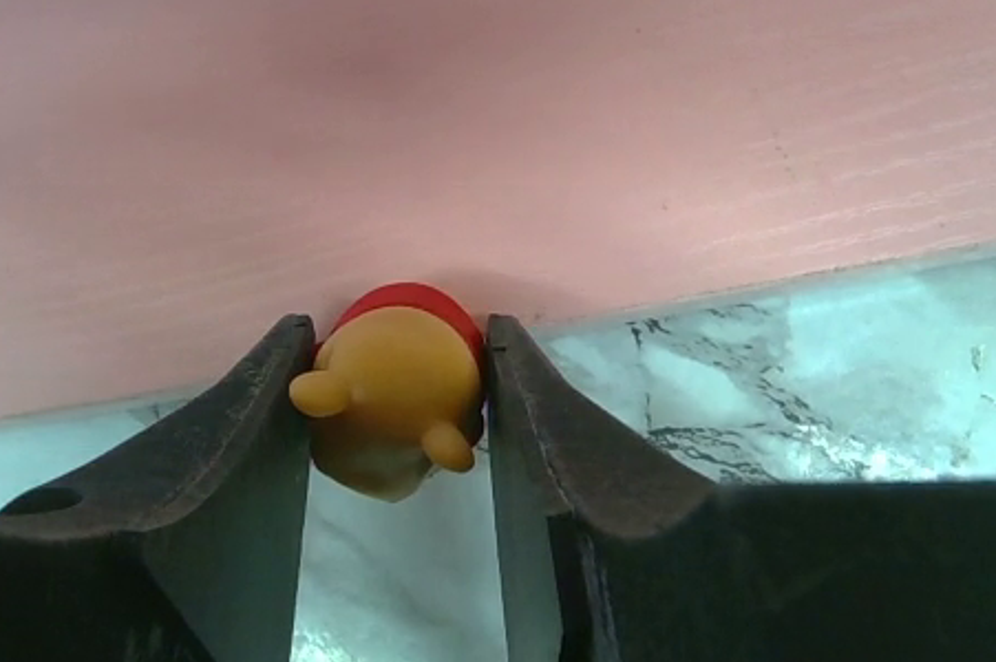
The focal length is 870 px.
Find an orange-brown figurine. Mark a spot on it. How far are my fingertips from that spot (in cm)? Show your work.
Where the fingertips would meet: pixel (401, 340), depth ≈ 14.9 cm
Orange-brown figurine: pixel (389, 396), depth ≈ 12.4 cm
Forward = object depth - fingertip depth = 12.4 - 14.9 = -2.5 cm
Right of the fingertips ≈ -0.1 cm
Down from the fingertips ≈ 0.5 cm
Distance = sqrt(forward^2 + right^2 + down^2) = sqrt((-2.5)^2 + (-0.1)^2 + 0.5^2) = 2.6 cm
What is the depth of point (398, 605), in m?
0.173
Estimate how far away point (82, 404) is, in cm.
16.8
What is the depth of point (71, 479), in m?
0.083
